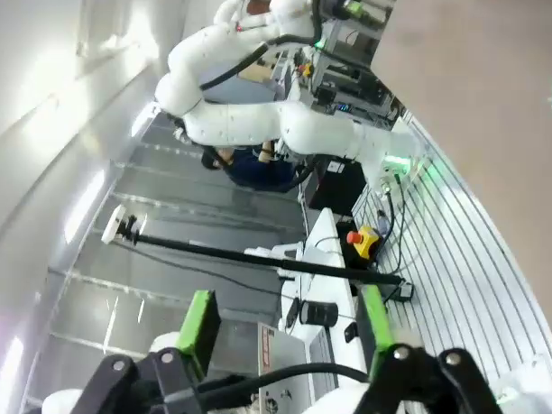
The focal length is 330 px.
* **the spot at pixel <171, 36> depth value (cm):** 479
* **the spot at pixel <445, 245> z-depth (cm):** 69
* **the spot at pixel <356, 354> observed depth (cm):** 78
